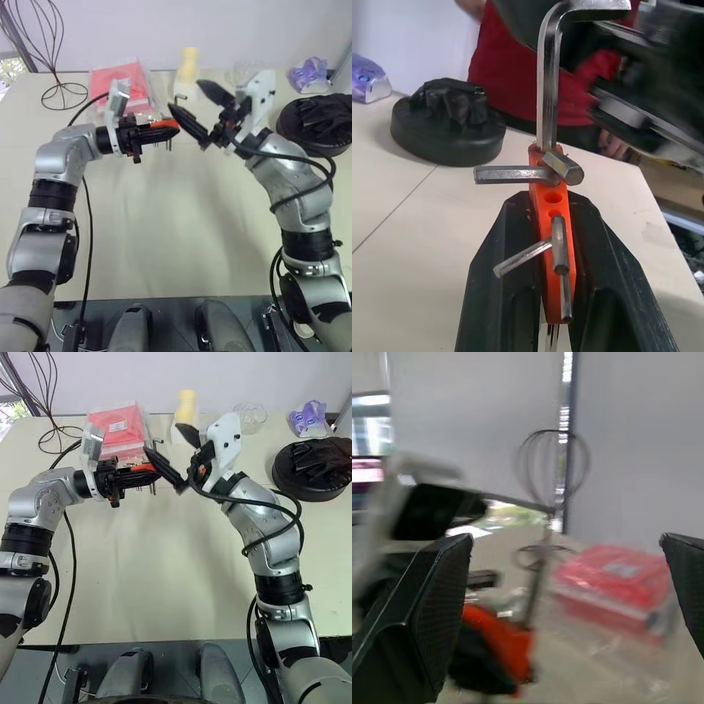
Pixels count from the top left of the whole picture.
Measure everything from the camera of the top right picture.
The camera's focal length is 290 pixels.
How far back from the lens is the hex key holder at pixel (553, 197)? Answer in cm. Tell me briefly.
Close to 7.5 centimeters.
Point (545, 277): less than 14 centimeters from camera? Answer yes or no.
Yes
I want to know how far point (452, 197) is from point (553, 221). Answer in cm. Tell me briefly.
Just about 32.1 centimeters.
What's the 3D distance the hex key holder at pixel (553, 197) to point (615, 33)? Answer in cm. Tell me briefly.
Around 8.0 centimeters.
